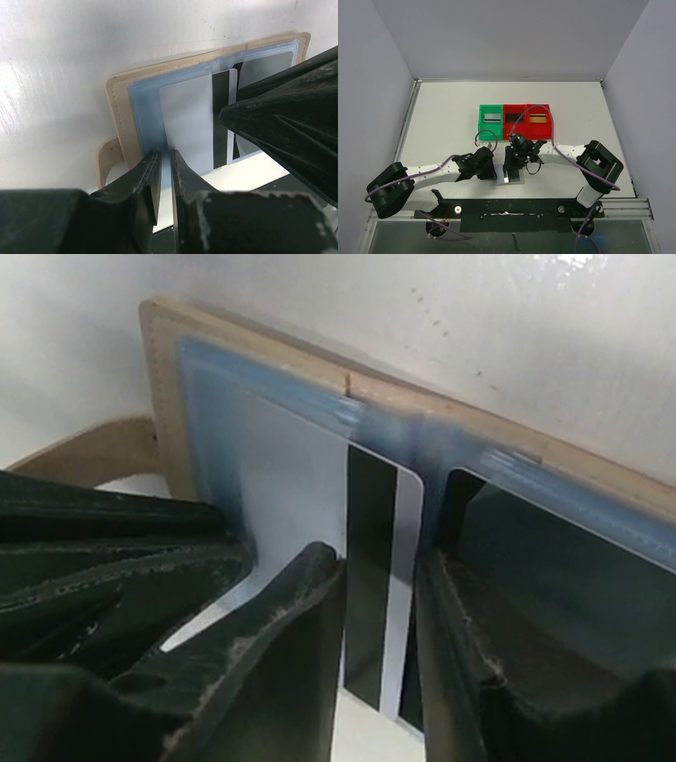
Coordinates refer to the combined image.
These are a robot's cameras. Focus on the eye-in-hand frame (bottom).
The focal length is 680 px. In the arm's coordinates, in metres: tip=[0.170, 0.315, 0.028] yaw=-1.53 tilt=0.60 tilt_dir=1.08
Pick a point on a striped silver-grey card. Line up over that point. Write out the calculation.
Striped silver-grey card: at (405, 527)
Going straight down, the gripper lands at: (402, 534)
Offset right in the picture ≈ 0.000 m
Offset up in the picture ≈ 0.002 m
Picture right, in the arm's axes = (cos(yaw), sin(yaw)) = (cos(-1.53), sin(-1.53)) = (0.041, -0.999)
Picture up, in the arm's axes = (-sin(yaw), cos(yaw)) = (0.999, 0.041)
Move = offset right · picture right + offset up · picture up = 0.000 · (0.041, -0.999) + 0.002 · (0.999, 0.041) = (0.002, 0.000) m
Goal = tip + move = (0.170, 0.315) + (0.002, 0.000) = (0.172, 0.315) m
Distance to move = √(0.002² + 0.000²) = 0.002 m
Lined up to begin with (within 0.02 m)? 0.002 < 0.02, so yes
